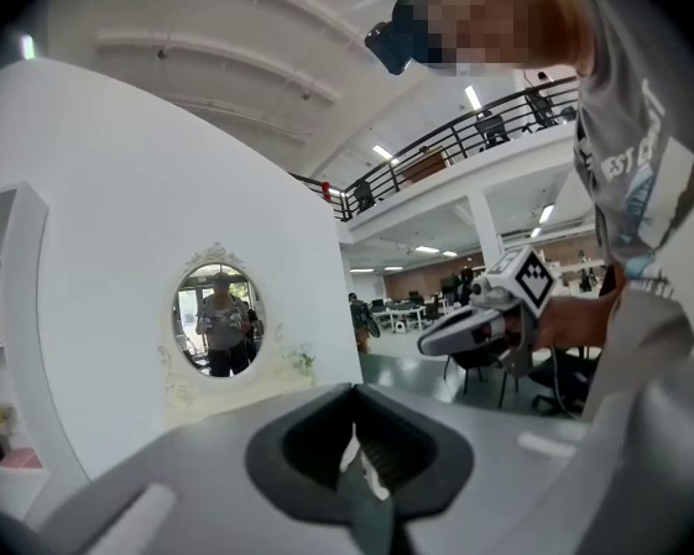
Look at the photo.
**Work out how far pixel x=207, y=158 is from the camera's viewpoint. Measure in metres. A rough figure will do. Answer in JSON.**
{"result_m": 0.9}

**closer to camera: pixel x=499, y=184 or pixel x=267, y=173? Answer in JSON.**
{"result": "pixel x=267, y=173"}

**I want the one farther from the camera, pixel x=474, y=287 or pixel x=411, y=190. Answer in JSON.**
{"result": "pixel x=411, y=190"}

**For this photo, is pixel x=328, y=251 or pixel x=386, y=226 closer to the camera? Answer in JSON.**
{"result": "pixel x=328, y=251"}

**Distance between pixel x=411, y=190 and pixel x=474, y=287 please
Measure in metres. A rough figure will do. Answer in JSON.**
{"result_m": 3.1}

